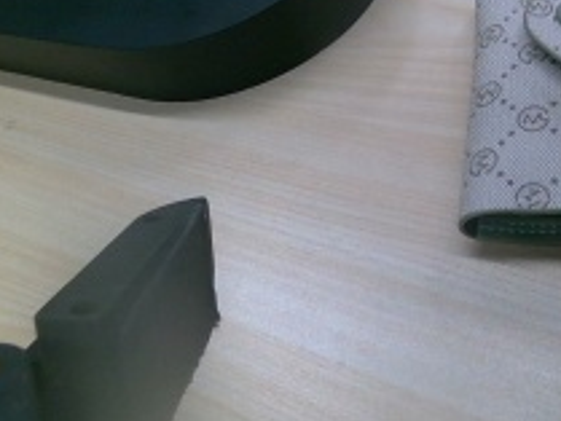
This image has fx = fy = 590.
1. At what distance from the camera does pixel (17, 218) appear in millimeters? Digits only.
239
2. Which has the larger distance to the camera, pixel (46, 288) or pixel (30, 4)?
pixel (30, 4)
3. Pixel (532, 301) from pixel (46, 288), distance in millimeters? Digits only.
160
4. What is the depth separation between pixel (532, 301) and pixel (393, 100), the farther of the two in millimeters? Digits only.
55
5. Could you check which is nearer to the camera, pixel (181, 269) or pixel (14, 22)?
pixel (181, 269)
